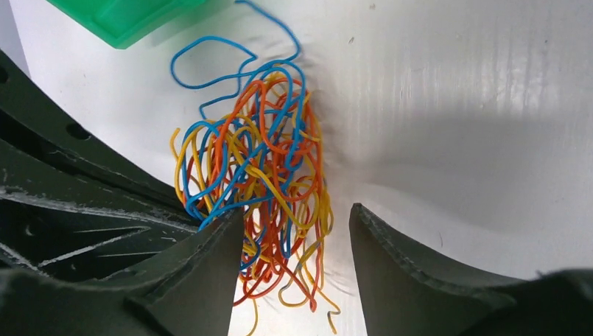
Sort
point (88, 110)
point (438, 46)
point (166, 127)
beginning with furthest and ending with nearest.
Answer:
1. point (88, 110)
2. point (166, 127)
3. point (438, 46)

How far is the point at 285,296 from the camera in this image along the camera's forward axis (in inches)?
9.20

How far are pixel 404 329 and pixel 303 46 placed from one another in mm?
145

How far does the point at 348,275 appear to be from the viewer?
18.9 cm

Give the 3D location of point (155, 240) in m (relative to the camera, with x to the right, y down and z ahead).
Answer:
(-0.070, 0.036, 0.155)

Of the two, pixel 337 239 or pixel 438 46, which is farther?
pixel 337 239

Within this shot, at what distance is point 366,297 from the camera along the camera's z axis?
0.11m

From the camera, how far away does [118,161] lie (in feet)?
0.48

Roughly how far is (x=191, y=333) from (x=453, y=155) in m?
0.12

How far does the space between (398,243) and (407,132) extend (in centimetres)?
6.8

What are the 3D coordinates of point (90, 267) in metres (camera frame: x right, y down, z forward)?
(-0.102, 0.050, 0.156)

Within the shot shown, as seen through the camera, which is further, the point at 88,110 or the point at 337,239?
the point at 88,110

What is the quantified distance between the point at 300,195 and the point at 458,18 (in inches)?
4.32

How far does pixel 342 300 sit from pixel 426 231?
0.08m

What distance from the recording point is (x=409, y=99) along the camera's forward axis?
14.2cm

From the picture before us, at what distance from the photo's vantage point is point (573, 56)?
0.338ft

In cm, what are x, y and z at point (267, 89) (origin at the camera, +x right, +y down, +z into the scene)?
(-1.6, -4.2, 16.9)

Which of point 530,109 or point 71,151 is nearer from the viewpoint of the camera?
point 530,109

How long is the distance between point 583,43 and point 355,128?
90 millimetres

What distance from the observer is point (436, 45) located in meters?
0.13

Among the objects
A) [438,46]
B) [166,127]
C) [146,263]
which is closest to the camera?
[146,263]

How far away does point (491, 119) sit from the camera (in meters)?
0.12

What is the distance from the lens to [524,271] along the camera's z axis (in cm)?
12.7
